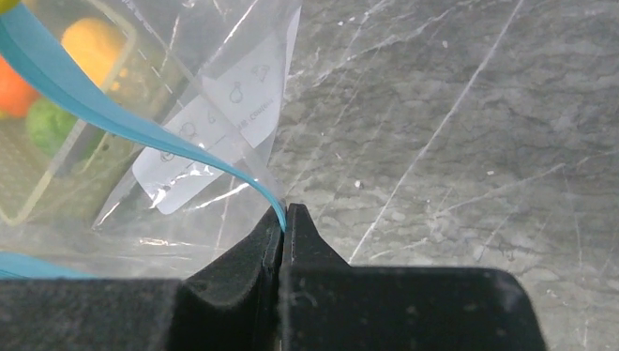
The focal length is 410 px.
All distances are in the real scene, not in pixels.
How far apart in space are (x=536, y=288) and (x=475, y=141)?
4.27 inches

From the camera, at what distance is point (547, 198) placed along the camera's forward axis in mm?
280

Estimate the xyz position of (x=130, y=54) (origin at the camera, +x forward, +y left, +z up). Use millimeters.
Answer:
(339, 152, 102)

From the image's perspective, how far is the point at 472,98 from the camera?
307 millimetres

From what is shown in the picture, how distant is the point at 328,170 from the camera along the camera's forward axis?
1.120ft

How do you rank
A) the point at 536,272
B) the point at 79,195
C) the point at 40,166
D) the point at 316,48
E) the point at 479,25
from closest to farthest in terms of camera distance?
the point at 536,272 < the point at 479,25 < the point at 316,48 < the point at 79,195 < the point at 40,166

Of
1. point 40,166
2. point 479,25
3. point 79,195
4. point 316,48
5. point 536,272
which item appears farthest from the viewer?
point 40,166

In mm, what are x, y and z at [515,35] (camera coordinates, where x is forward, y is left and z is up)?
(302, -155, 106)

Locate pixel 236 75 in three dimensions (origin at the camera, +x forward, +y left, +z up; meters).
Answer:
(0.379, 0.068, 0.094)

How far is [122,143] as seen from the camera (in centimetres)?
39.8

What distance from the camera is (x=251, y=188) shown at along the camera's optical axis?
0.36 m

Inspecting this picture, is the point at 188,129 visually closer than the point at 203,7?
Yes

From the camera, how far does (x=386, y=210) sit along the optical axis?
1.046 ft

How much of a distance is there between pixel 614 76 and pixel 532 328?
31.8 centimetres

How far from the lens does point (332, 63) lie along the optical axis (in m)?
0.35

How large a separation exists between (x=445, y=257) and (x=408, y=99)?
0.409ft

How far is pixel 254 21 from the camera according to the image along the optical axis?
388 mm

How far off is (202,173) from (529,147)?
0.27 m

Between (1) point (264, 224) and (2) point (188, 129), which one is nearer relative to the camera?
(1) point (264, 224)

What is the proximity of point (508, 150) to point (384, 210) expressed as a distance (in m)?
0.10

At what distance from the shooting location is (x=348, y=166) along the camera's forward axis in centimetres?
33.5

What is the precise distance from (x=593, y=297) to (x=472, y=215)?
0.287ft

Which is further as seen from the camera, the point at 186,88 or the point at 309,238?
the point at 186,88
